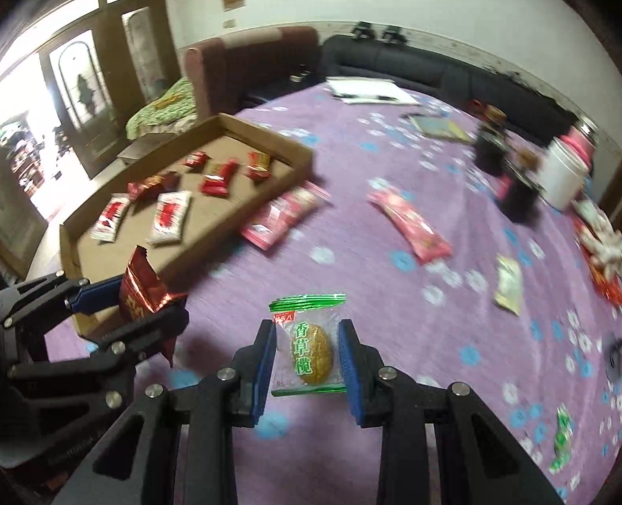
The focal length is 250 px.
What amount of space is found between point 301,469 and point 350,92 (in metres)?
0.636

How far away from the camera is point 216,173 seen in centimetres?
25.9

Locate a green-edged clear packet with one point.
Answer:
(309,345)

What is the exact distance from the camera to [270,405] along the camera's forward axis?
5.56 inches

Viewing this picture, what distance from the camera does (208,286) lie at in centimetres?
19.8

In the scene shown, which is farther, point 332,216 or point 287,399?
point 332,216

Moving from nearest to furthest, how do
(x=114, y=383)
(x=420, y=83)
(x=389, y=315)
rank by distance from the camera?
(x=114, y=383) → (x=389, y=315) → (x=420, y=83)

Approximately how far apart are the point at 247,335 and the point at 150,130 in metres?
2.211

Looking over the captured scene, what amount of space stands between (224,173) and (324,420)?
0.864ft

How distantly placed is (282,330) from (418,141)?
37.5 cm

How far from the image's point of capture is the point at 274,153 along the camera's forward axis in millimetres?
299

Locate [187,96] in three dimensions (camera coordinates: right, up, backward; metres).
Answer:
(-1.145, 1.481, -1.743)

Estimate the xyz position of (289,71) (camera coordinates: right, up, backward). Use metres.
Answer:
(-0.135, 1.197, -1.294)

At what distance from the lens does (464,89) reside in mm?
892

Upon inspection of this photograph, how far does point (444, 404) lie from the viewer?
0.204ft

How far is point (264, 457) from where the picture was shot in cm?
11.8

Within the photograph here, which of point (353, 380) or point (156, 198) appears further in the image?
point (156, 198)

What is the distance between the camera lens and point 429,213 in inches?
9.61
